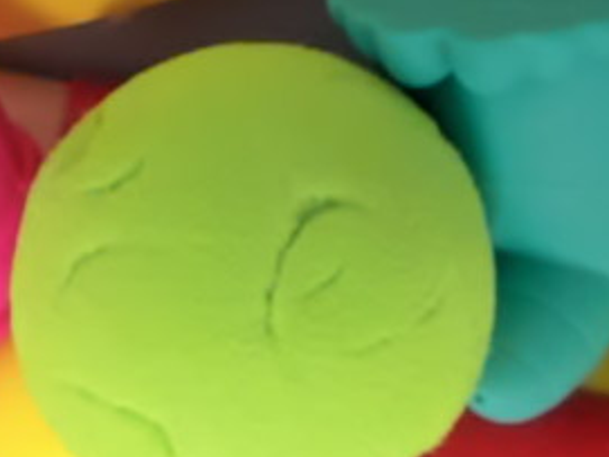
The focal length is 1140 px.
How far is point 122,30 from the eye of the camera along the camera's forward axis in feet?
0.589

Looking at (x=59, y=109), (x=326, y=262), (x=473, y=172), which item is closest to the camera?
(x=326, y=262)

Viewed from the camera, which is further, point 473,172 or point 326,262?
point 473,172

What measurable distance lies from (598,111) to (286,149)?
40 mm

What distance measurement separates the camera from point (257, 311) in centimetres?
12.0

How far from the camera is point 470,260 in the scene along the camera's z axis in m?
0.130

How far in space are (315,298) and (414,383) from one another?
1.6 centimetres

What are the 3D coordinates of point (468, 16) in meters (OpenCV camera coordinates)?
(0.019, -0.025, 0.133)

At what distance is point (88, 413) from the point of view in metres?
0.127

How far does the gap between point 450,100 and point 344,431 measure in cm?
4.2

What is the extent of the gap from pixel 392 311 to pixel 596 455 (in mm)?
73

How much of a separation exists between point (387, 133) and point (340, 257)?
0.016 m

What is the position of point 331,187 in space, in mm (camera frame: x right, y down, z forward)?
(3, -4, 122)

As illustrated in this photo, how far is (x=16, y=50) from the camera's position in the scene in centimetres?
18.0

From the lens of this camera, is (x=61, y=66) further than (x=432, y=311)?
Yes

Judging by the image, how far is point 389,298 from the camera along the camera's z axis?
123 mm

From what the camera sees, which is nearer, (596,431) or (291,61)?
(291,61)

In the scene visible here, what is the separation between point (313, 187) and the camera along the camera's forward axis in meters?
0.122

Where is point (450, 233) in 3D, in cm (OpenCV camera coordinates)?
(1.6, 0.0, 12.8)

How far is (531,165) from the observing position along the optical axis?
142 mm

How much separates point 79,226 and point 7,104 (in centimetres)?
4.9

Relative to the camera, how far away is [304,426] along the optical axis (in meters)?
0.122

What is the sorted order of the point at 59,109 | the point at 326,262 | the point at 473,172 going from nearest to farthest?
the point at 326,262
the point at 473,172
the point at 59,109
